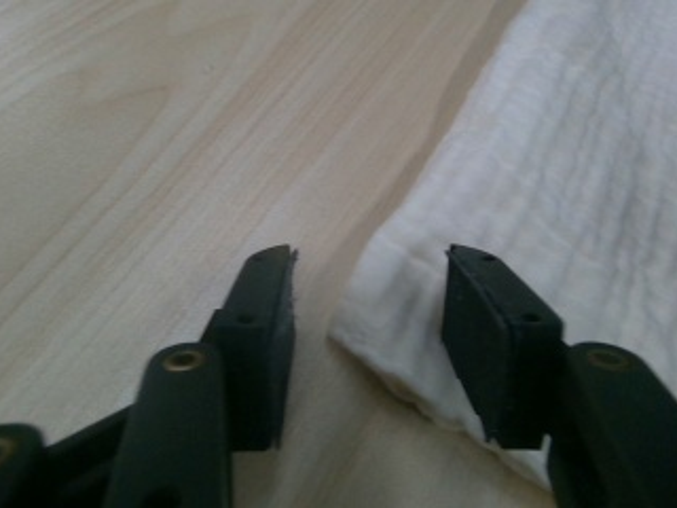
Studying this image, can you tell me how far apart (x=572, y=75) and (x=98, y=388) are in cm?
18.1

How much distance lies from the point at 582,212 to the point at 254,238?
0.099 metres

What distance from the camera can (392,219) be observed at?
128 mm

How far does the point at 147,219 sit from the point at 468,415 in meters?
0.092

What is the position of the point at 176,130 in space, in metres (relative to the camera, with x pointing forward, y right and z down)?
(0.128, -0.046, -0.035)

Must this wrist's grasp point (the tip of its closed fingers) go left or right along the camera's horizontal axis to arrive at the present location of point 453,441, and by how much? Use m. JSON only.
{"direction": "right", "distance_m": 0.020}

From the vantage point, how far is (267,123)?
5.33 inches

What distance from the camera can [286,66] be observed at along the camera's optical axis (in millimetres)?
146

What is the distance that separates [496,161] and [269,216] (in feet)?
0.239

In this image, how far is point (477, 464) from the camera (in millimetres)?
106

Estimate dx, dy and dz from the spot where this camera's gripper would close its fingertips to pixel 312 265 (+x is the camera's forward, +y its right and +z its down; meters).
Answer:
(0.008, -0.014, 0.001)

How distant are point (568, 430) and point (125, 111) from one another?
0.129m

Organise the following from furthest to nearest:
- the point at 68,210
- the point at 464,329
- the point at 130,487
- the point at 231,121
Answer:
the point at 231,121, the point at 68,210, the point at 464,329, the point at 130,487

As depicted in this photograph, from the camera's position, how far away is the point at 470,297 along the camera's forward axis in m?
0.082

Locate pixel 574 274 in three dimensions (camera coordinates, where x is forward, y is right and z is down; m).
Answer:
(0.131, 0.066, 0.006)

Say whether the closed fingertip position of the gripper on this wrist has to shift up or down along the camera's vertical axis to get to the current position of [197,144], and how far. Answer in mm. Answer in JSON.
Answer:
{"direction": "up", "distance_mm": 33}

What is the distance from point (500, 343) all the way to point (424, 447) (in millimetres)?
47

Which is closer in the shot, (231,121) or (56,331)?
(56,331)

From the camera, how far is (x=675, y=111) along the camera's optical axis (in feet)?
0.574

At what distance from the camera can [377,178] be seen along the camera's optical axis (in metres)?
0.135

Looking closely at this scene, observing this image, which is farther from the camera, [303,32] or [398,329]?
[303,32]

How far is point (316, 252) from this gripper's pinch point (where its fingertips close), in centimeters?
1.6

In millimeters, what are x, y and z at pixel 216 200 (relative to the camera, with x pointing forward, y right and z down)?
(122, -33, -14)

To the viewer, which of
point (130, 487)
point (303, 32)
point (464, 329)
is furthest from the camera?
point (303, 32)

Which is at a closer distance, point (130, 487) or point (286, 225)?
point (130, 487)

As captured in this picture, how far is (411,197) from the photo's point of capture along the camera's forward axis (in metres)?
0.133

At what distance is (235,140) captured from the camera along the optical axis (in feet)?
0.429
